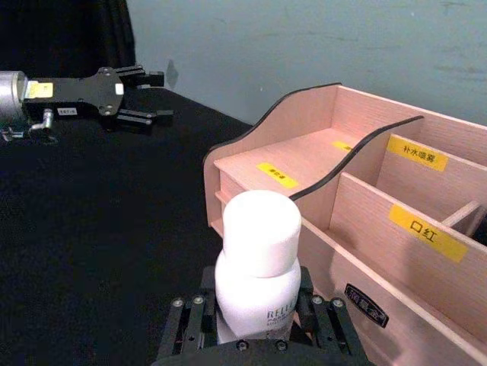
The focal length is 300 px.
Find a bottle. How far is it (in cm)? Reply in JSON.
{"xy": [257, 271], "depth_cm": 12.2}
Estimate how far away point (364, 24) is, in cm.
37.6
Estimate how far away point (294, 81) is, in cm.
49.4
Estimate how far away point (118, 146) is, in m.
0.53
